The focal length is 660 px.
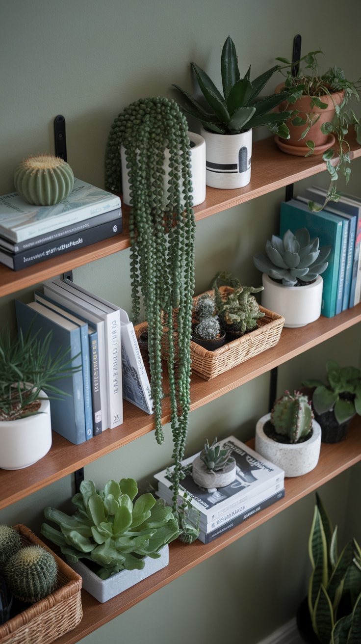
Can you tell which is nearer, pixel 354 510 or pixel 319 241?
pixel 319 241

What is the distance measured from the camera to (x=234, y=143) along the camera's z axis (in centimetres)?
129

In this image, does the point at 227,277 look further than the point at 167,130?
Yes

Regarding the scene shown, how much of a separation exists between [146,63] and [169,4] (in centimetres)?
12

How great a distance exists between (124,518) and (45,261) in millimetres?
600

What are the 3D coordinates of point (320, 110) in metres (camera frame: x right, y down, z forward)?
(0.30, -0.45, 1.42)

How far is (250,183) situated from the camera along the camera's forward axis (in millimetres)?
1347

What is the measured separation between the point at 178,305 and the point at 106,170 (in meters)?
0.30

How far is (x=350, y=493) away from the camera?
2.37 meters

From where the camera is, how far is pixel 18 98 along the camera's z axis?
1.14 m

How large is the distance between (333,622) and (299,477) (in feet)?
1.59

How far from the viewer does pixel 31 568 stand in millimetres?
1268

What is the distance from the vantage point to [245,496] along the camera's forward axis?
1654 millimetres

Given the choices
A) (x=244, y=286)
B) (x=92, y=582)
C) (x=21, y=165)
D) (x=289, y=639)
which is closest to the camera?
(x=21, y=165)

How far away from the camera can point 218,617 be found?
2.10 meters

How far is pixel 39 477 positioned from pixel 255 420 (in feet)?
2.94

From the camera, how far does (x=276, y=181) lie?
1347 mm

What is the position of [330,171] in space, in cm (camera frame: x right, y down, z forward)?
(32, -32, 141)

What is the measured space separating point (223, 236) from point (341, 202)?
1.03 ft

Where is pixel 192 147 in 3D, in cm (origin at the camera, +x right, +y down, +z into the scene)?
(2, -31, 120)

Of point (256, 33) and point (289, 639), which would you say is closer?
point (256, 33)

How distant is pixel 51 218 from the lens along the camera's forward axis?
104cm

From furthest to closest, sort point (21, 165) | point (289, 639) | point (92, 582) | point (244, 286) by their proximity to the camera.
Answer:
point (289, 639)
point (244, 286)
point (92, 582)
point (21, 165)
